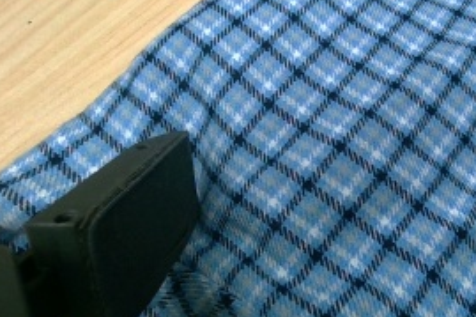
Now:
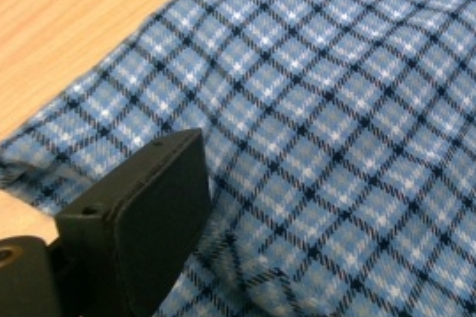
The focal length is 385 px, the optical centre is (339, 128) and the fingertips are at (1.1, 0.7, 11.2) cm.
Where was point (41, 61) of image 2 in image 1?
[20, 97]
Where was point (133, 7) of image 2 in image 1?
[122, 36]
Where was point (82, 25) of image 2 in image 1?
[66, 57]
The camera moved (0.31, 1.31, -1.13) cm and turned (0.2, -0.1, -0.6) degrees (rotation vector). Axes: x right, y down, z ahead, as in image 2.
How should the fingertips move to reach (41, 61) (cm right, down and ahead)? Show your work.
In image 1: (20, 97)
Lens distortion: small
Without the rotation = (20, 97) rotated by (-0.2, 0.1, 0.6) degrees = (22, 95)
Shift in y = 95 - 61 = 34 px
Pixels from centre = 95 - 128 = -33 px
Depth = (focal length * move down - pixels from centre * move ahead) / shift = (385 * 1.31 - (-33) * (-1.13)) / 34 = (504.35 - 37.29) / 34 = 467.06 / 34 = 13.7 cm
Right of the camera: about -10.8 cm
Down from the camera: about -2.4 cm
Offset = (right, down, depth) - fingertips = (-10.8, -2.4, 13.7) - (1.1, 0.7, 11.2) = (-11.9, -3.1, 2.5) cm
If I closed now, would that point be between the fingertips? no
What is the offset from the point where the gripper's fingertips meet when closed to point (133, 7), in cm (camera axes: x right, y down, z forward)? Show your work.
In image 1: (122, 36)
Lens distortion: small
Without the rotation = (122, 36) rotated by (-0.2, 0.1, 0.6) degrees = (124, 35)
Shift in y = 35 - 7 = 28 px
Pixels from centre = 35 - 128 = -93 px
Depth = (focal length * move down - pixels from centre * move ahead) / shift = (385 * 1.31 - (-93) * (-1.13)) / 28 = (504.35 - 105.09) / 28 = 399.26 / 28 = 14.3 cm
Right of the camera = (x - centre x) * depth / focal length = (133 - 339) * 14.3 / 385 = -7.7 cm
Down from the camera = (y - centre y) * depth / focal length = (7 - 128) * 14.3 / 385 = -4.5 cm
Offset = (right, down, depth) - fingertips = (-7.7, -4.5, 14.3) - (1.1, 0.7, 11.2) = (-8.8, -5.2, 3.1) cm
If I closed now, would that point be between the fingertips? no
